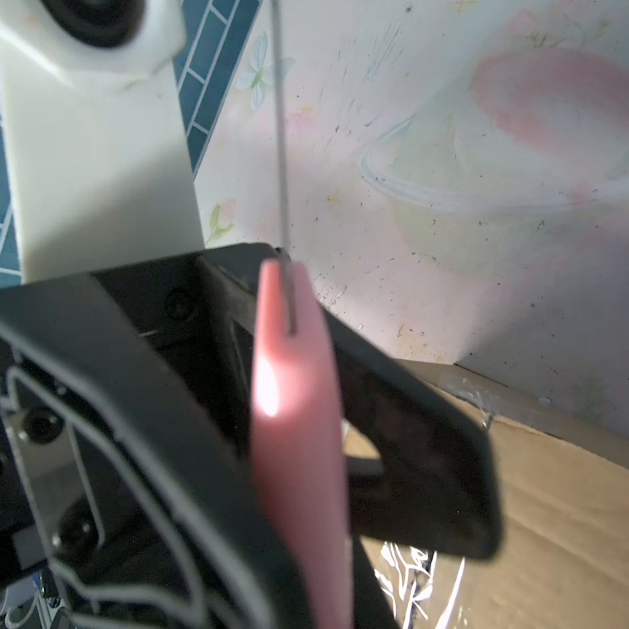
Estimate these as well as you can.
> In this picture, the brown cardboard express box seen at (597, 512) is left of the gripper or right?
Looks like right.
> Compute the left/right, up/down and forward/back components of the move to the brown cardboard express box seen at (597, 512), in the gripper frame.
Move 11.8 centimeters right, 4.2 centimeters down and 3.4 centimeters forward.
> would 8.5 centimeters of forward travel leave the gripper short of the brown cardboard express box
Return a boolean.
False
